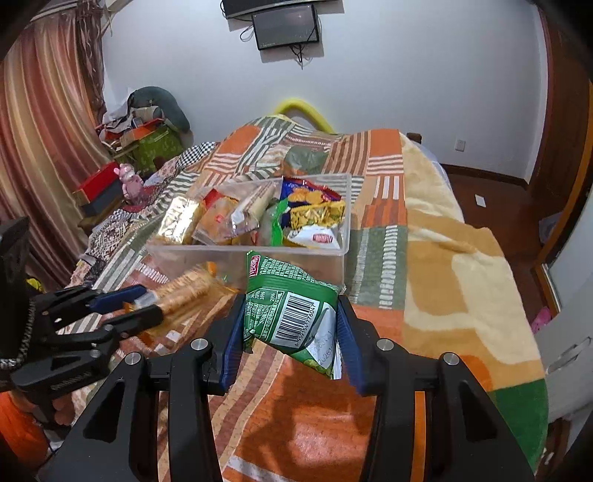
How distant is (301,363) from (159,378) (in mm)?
153

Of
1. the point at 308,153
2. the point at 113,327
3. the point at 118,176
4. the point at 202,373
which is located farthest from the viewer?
the point at 118,176

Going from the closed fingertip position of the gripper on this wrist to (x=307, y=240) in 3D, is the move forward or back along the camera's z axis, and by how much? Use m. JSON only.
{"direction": "forward", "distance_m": 0.094}

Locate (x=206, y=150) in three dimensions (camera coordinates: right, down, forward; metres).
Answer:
(-0.425, -0.485, 1.039)

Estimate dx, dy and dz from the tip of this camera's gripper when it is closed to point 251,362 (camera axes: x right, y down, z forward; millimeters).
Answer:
(-38, 74, 69)

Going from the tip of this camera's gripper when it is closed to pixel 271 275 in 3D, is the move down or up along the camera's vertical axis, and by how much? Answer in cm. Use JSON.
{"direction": "up", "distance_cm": 2.3}

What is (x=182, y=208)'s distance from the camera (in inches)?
11.14

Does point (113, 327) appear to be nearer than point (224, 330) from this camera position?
No

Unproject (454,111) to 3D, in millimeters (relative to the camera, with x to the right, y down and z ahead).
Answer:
(1177, -970, 1109)

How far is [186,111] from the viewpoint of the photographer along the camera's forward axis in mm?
1494

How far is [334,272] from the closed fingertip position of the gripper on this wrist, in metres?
0.096

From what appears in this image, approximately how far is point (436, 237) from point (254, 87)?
1599 millimetres

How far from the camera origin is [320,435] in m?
0.127

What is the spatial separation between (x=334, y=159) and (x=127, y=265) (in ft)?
1.945

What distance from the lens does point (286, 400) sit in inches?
6.35

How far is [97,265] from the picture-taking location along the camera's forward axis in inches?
26.26

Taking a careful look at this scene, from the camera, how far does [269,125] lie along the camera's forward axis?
807 millimetres

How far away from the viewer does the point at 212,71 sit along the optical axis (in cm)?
124.2

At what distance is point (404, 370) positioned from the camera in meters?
0.060

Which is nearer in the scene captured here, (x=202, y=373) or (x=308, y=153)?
(x=202, y=373)

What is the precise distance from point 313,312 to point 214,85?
5.991 ft

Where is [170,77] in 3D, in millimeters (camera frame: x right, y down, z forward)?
(-950, -1345, 1266)

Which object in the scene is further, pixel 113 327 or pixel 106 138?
pixel 106 138

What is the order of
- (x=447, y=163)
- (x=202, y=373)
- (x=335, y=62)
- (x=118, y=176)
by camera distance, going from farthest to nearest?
(x=447, y=163) > (x=335, y=62) > (x=118, y=176) > (x=202, y=373)

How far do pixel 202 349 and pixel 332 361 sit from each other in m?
0.060

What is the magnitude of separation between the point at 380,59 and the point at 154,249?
63.53 inches

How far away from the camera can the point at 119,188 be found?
0.974m
